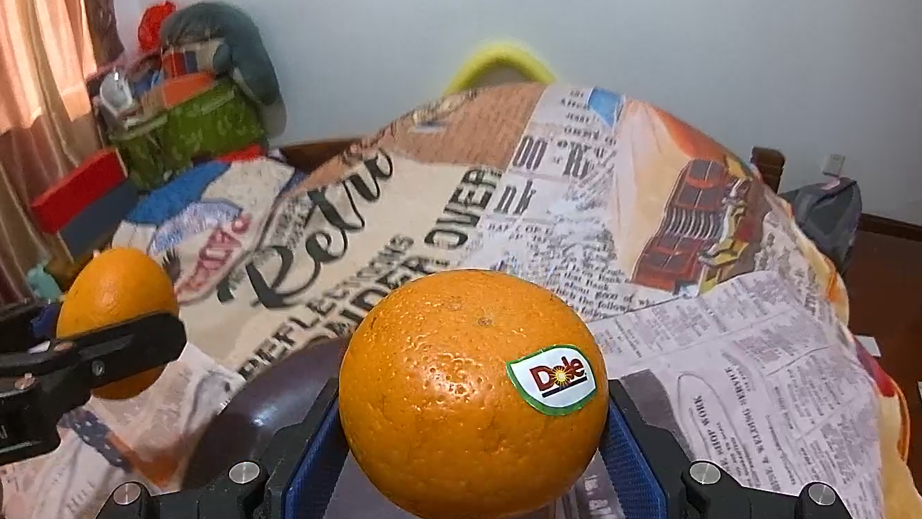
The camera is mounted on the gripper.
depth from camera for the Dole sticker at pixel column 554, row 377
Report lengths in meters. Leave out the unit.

0.083

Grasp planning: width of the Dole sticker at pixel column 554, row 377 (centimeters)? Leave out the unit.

1.4

